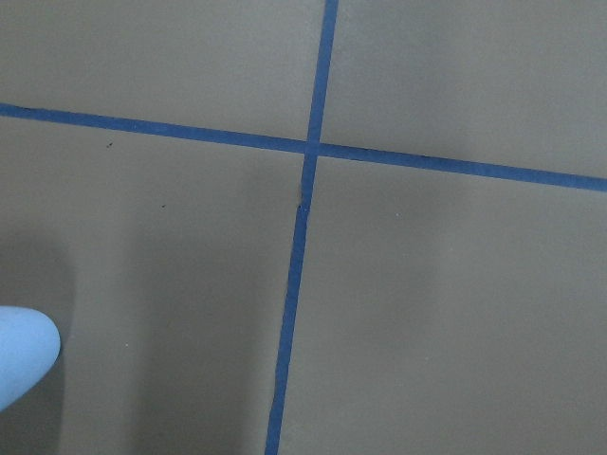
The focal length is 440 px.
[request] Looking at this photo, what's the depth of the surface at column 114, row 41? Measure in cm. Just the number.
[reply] 35
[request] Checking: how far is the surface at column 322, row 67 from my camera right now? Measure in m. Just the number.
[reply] 0.34
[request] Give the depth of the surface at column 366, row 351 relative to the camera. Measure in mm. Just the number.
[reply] 337
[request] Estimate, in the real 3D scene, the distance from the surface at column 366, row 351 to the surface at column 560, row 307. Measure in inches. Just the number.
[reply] 6
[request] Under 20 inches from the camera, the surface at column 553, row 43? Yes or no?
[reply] Yes.
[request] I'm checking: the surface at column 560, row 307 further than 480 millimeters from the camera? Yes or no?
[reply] No.
